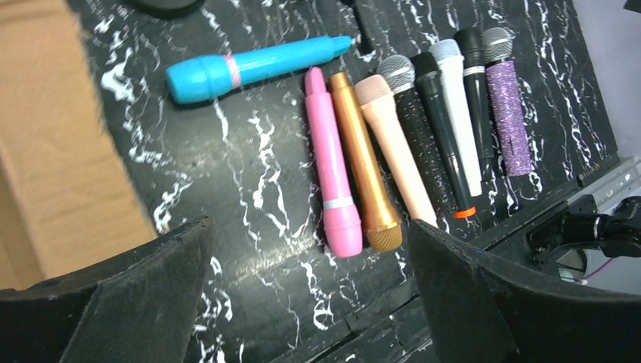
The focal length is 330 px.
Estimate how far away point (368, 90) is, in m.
0.417
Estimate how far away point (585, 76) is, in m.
0.656
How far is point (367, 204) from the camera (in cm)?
41.3
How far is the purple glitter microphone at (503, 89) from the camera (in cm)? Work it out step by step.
True size ≈ 23.7 cm
Edge pixels: (494, 28), (518, 176)
Size in pixels = √((518 − 494)² + (176 − 28)²) = 150 px
Depth = focal length × true size ÷ size in pixels = 330 × 23.7 ÷ 150 = 52.1 cm
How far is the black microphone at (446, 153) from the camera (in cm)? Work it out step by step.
True size ≈ 24.0 cm
Edge pixels: (421, 54), (463, 217)
Size in pixels = √((463 − 421)² + (217 − 54)²) = 168 px
Depth = focal length × true size ÷ size in pixels = 330 × 24.0 ÷ 168 = 47.1 cm
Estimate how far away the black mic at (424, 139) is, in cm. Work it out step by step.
True size ≈ 23.5 cm
Edge pixels: (390, 57), (454, 213)
Size in pixels = √((454 − 390)² + (213 − 57)²) = 169 px
Depth = focal length × true size ÷ size in pixels = 330 × 23.5 ÷ 169 = 45.9 cm
